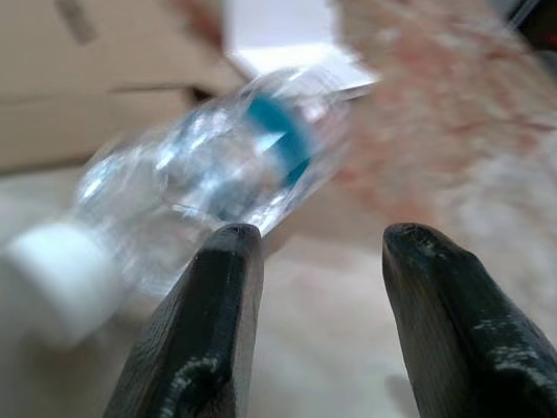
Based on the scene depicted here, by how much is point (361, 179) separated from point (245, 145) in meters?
0.116

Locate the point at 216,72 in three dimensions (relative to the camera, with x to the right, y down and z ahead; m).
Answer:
(-0.036, -0.080, 0.246)

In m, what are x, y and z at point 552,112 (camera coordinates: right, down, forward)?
(0.303, -0.107, 0.458)

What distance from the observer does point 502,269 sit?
0.228 m

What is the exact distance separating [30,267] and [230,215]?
53 millimetres

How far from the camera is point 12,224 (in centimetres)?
14.2

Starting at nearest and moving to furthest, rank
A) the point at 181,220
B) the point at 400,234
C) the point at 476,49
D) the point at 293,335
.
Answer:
the point at 400,234
the point at 181,220
the point at 293,335
the point at 476,49

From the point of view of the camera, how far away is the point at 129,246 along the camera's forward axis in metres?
0.114

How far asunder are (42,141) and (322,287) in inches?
4.79

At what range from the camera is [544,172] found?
339 millimetres

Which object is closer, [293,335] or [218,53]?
[293,335]

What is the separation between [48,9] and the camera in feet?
0.683

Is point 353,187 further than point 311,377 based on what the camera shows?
Yes

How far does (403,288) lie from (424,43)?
42.4 cm

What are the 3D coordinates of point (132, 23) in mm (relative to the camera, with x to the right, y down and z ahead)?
(-81, -103, 233)

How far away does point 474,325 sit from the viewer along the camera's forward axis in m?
0.061

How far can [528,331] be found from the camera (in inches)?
2.40

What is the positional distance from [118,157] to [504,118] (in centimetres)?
37.2

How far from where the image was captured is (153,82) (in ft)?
0.669

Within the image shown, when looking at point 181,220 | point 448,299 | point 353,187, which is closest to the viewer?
point 448,299

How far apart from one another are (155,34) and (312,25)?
11.3cm

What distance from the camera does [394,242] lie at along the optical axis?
89 millimetres
